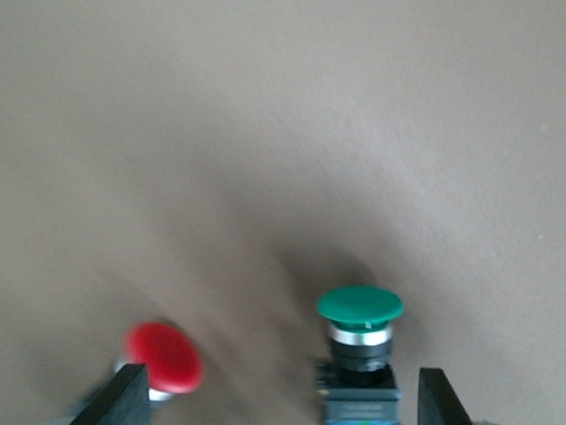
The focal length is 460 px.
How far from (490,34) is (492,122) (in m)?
0.04

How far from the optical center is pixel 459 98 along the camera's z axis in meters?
0.21

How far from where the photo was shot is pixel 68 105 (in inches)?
9.26

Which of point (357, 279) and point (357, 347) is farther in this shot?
point (357, 279)

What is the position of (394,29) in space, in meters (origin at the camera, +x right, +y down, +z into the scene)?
(0.052, -0.086, 0.213)

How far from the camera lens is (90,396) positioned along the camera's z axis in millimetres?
240

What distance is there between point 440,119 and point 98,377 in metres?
0.21

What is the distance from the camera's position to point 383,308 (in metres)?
0.20

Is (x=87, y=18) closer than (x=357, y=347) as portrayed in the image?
No

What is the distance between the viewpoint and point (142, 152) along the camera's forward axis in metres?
0.23

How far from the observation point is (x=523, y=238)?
0.21 meters

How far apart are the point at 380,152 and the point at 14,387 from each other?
0.22 m

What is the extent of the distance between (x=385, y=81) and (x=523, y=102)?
6.6 cm

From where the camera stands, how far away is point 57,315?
9.57 inches

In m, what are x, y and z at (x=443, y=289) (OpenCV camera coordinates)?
(0.078, 0.037, 0.218)

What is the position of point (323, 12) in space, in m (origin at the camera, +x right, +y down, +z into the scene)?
(0.019, -0.095, 0.216)

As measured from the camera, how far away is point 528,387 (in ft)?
0.71

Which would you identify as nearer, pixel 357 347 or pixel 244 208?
pixel 357 347

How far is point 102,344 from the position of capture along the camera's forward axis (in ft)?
0.79

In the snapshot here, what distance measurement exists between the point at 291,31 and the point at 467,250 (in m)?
0.13

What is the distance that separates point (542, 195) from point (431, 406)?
0.434 feet
